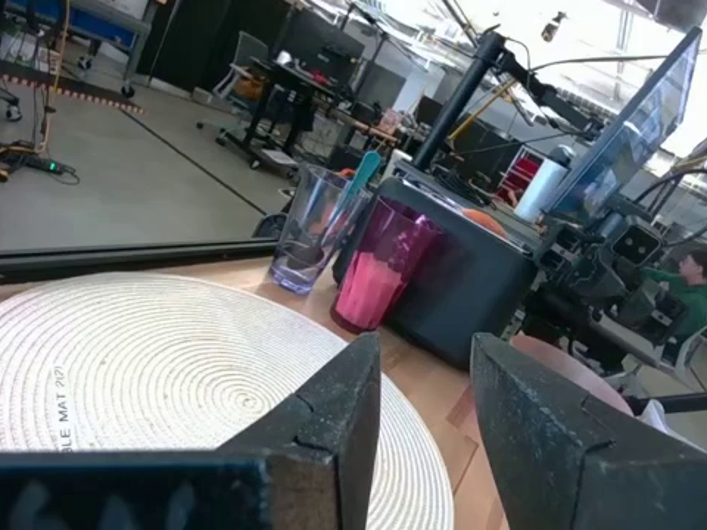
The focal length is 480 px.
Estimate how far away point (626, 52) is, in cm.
413.6
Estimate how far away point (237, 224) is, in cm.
301.2
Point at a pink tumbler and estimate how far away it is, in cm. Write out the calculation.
Pixel: (401, 233)
Endpoints: (352, 257), (407, 282)
Apparent size = sqrt((407 - 352)^2 + (282 - 257)^2) = 60 px
Real size: about 7.3 cm
Depth = focal length * real size / apparent size = 480 * 7.3 / 60 = 58.4 cm
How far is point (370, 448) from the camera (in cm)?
8.5
